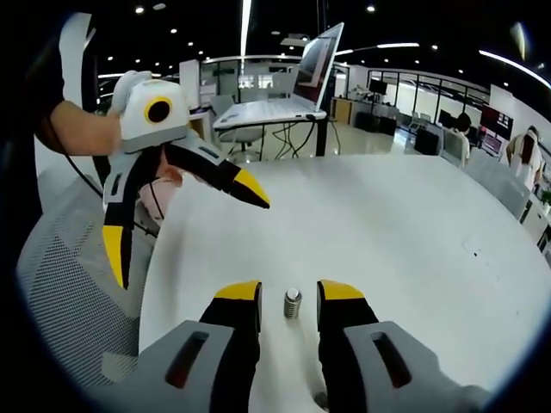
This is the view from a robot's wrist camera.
Is the point at (369, 69) more remote from the camera than the point at (308, 250)? (Y/N)

Y

How far back from the lens is the point at (248, 80)?

407 centimetres

How far would I have to move to get from the point at (178, 298) to the point at (218, 105) in a straight line?

216 centimetres

The point at (336, 106) nearer to the lens than the point at (218, 105)? (Y/N)

N

Let me know the depth of the point at (178, 298).

18 centimetres

How far does the point at (258, 82) lie from the point of view of this shot?

410 centimetres

What is the true 3D distance from the point at (369, 69) to the point at (248, 80)?

379 centimetres

